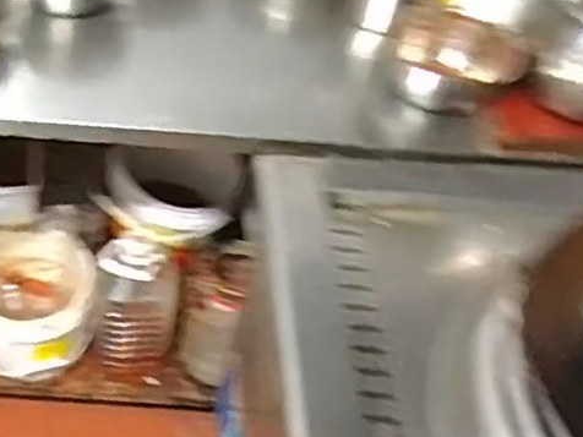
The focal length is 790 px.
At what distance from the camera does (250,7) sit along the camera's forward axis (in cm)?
142.5

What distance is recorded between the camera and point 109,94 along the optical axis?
4.687ft

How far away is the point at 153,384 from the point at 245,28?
701 millimetres

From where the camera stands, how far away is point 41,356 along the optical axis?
1.463m

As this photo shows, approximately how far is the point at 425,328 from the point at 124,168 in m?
0.761

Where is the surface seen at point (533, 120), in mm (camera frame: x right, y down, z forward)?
(316, -127, 1181)

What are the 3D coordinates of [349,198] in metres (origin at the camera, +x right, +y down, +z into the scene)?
(0.069, -0.023, 1.083)

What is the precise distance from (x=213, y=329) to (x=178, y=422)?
0.256 m

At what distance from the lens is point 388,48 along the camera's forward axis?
1316 mm

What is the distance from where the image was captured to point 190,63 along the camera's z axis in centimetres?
148.6

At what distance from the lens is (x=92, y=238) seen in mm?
1577

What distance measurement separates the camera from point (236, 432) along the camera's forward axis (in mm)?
1255

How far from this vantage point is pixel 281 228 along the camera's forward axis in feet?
3.236

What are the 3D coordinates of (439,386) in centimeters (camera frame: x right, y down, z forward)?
(15.6, 18.7, 90.5)

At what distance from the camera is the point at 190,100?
4.907ft
